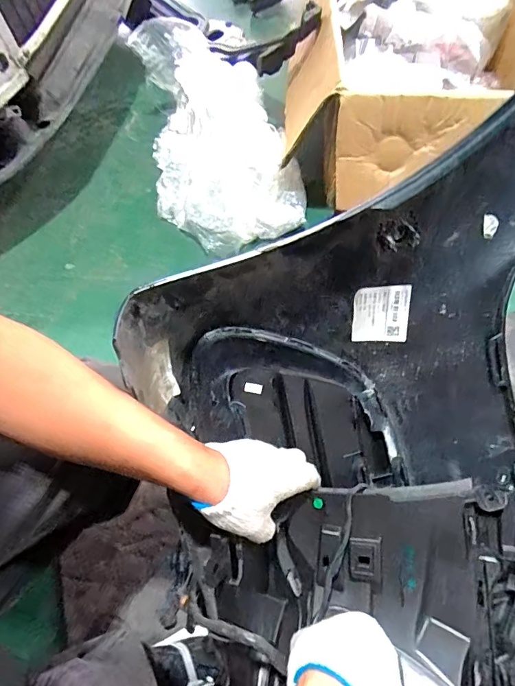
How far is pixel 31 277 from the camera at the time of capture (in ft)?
3.303

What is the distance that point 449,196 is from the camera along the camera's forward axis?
47.1 cm

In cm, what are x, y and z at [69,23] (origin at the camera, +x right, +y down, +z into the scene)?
(-48.3, -81.9, 110.5)

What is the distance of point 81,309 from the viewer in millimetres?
1000

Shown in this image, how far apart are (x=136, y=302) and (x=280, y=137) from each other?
76.6 centimetres

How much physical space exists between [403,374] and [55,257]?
2.836ft

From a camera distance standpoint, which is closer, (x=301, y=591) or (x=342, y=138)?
(x=301, y=591)

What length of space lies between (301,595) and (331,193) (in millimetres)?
838

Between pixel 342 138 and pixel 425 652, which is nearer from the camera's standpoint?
pixel 425 652

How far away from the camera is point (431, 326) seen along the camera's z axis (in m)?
0.558

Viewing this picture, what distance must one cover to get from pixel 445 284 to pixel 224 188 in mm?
630

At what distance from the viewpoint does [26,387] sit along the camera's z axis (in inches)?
14.75

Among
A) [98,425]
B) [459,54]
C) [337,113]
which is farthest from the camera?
[459,54]

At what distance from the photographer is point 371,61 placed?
1.114 m

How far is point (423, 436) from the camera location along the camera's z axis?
59.8 cm

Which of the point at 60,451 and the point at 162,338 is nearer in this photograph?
the point at 60,451

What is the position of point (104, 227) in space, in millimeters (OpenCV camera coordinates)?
(-396, -299, 1114)

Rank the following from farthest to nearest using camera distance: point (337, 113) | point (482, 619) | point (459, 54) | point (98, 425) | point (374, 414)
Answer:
point (459, 54) → point (337, 113) → point (374, 414) → point (482, 619) → point (98, 425)

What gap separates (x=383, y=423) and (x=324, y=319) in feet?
0.535

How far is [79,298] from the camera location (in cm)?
100.2

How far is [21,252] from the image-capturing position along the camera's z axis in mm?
1037

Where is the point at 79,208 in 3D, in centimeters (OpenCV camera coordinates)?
(-47.3, -36.0, 115.0)

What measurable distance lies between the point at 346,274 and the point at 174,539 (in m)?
0.502
